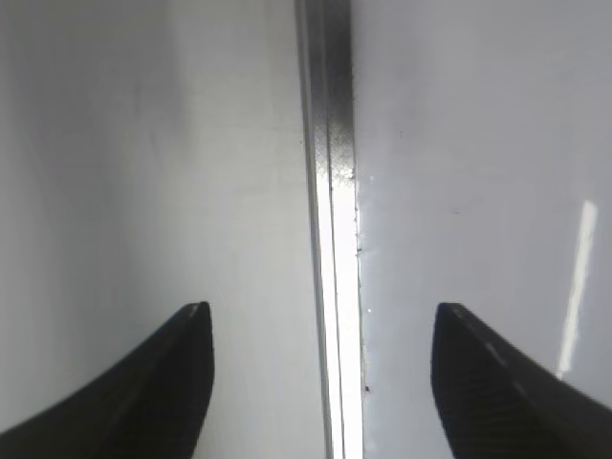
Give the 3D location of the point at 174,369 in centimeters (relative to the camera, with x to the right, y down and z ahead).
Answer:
(-2.6, 3.1, 9.3)

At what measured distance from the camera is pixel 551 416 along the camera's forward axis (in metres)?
0.07

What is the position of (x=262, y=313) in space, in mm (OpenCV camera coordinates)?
(-19, 44, 208)

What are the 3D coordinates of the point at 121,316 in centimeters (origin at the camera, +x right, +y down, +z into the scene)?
(-7.9, 4.4, 20.2)

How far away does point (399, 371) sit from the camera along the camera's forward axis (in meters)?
0.22

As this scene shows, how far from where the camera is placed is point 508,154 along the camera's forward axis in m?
0.19

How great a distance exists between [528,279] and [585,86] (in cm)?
8.2

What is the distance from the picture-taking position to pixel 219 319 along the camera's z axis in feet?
0.68

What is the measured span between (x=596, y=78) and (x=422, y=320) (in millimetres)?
120

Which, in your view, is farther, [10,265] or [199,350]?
[10,265]

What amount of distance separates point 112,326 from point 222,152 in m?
0.09

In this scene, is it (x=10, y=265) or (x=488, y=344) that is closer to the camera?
(x=488, y=344)

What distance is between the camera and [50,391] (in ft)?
0.69

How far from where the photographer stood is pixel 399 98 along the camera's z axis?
0.18 m

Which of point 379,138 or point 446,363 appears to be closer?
point 446,363

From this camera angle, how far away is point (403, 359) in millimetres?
221

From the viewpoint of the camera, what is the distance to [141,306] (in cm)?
20.2

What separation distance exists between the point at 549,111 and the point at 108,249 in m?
0.18

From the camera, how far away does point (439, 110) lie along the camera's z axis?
18.0 centimetres

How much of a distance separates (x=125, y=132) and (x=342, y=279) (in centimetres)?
10.6

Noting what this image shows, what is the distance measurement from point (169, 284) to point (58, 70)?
0.09 meters
